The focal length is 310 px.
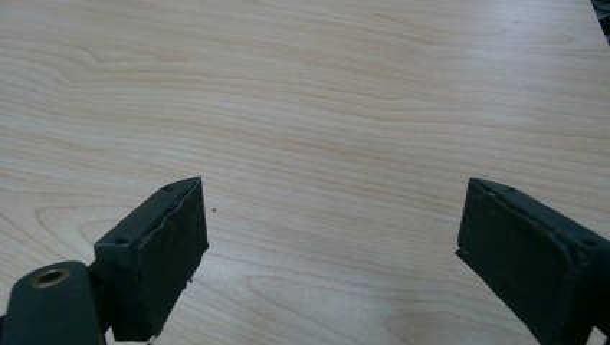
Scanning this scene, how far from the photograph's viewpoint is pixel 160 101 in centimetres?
20.2

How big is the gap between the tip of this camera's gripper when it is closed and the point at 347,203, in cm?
4.1

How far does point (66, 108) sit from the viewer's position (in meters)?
0.202

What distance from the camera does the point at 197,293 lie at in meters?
0.130

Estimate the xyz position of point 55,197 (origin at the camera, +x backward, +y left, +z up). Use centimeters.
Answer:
(-16.2, 13.0, -1.3)

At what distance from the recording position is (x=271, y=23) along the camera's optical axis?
0.817ft

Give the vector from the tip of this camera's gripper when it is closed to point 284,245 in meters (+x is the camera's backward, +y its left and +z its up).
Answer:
(-0.028, 0.018, -0.026)

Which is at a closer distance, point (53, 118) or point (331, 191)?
point (331, 191)

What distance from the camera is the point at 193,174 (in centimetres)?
16.6

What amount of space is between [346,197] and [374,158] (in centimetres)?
2.9

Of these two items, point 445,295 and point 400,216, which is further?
point 400,216

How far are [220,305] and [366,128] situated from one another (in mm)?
117

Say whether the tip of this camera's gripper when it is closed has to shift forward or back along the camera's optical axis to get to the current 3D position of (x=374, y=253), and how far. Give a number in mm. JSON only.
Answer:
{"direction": "forward", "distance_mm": 24}

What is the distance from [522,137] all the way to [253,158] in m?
0.147

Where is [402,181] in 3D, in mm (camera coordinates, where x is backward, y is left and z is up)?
(-157, -49, -5)

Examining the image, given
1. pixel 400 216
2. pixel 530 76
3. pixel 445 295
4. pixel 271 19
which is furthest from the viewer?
pixel 271 19

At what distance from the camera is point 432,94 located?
19.2 cm

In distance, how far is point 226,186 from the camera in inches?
6.32

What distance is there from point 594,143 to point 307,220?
0.158m

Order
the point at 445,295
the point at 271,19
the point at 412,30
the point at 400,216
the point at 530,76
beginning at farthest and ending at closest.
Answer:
1. the point at 271,19
2. the point at 412,30
3. the point at 530,76
4. the point at 400,216
5. the point at 445,295

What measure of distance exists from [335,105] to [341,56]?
5.0 centimetres

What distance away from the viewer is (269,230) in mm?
145

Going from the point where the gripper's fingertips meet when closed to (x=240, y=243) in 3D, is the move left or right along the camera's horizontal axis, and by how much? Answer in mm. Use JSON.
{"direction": "left", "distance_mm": 38}

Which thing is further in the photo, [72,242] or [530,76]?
[530,76]

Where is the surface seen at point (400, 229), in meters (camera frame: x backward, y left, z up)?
(-0.142, -0.044, -0.026)

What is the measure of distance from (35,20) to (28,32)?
1.9cm

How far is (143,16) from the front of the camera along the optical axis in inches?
10.51
